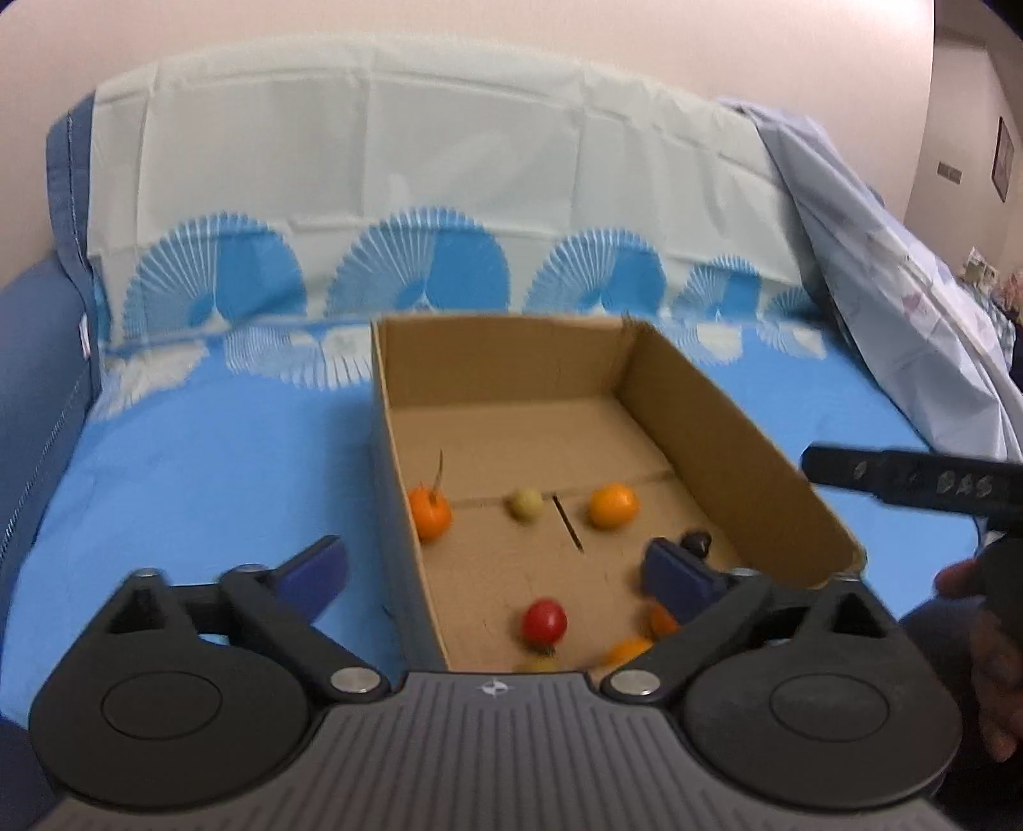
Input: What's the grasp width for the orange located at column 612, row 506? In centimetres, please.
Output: Width-wise, the orange located at column 612, row 506 comes in at 4.2 centimetres.
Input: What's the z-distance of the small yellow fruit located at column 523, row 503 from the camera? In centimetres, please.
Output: From the viewpoint of this photo, the small yellow fruit located at column 523, row 503 is 37.7 centimetres away.
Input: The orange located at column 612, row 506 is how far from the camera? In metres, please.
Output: The depth of the orange located at column 612, row 506 is 0.371 metres.
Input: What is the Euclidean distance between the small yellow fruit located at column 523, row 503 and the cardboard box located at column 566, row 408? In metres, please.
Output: Straight-line distance, the small yellow fruit located at column 523, row 503 to the cardboard box located at column 566, row 408: 0.165 metres.
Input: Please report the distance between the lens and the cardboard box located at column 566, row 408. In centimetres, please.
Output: The cardboard box located at column 566, row 408 sits 51.0 centimetres from the camera.
